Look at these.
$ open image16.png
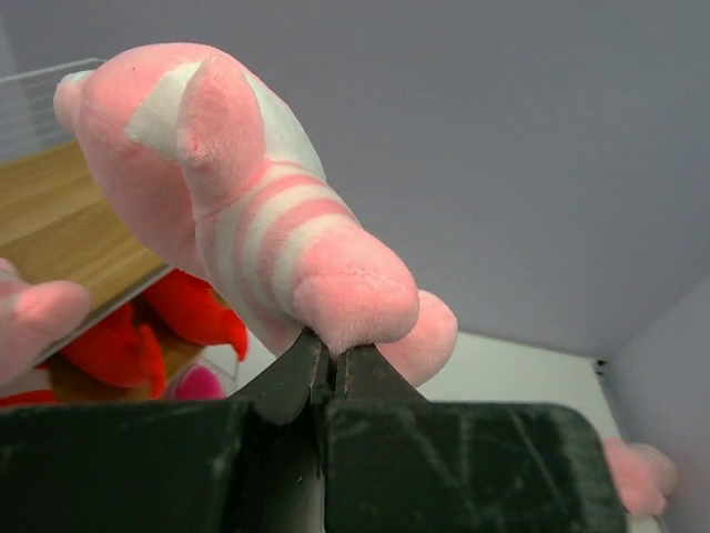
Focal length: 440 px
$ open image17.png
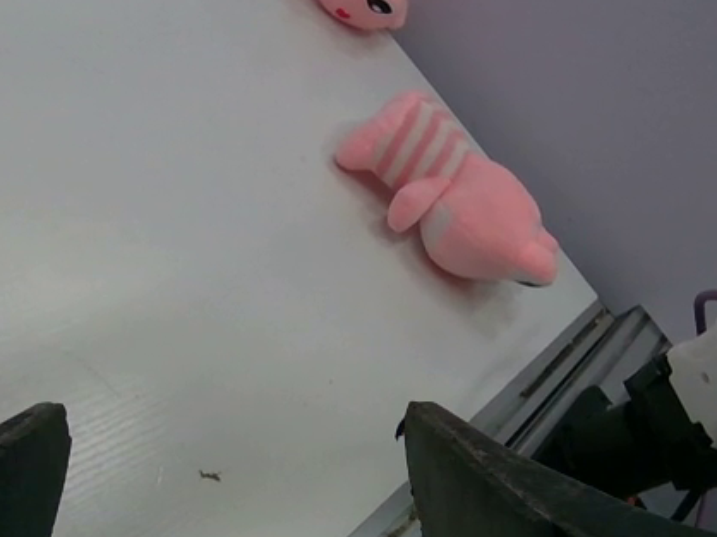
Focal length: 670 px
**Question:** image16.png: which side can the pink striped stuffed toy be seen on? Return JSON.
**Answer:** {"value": "left"}

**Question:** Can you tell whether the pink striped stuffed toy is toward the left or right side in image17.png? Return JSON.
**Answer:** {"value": "right"}

